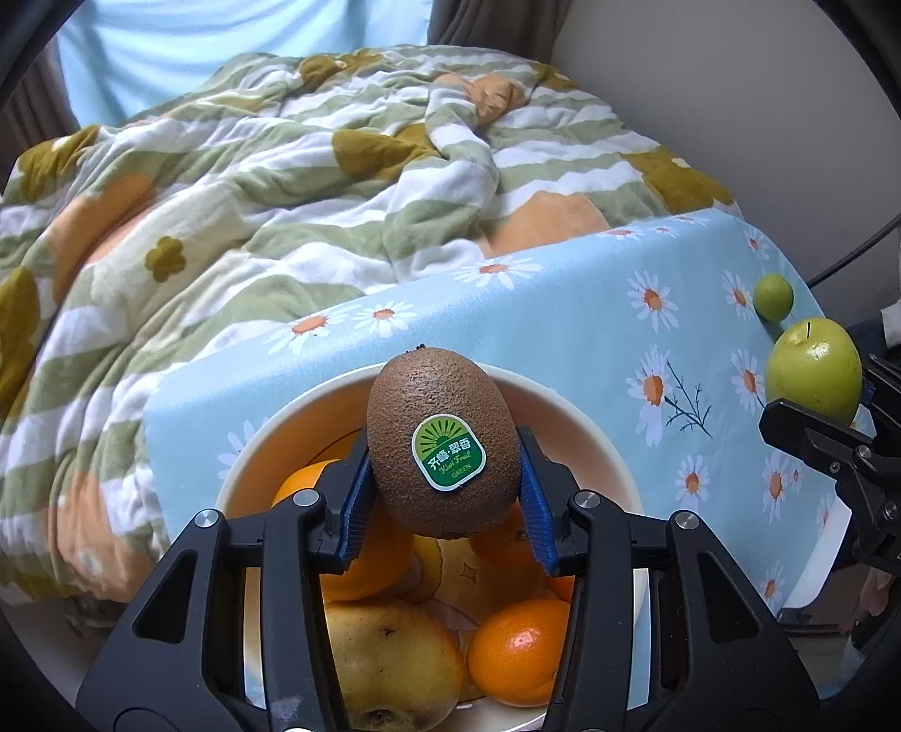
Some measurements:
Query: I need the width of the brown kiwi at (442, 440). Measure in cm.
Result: 4.4
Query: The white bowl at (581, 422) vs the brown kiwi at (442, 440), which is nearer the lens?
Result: brown kiwi
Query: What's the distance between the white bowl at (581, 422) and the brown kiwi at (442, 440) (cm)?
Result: 8.6
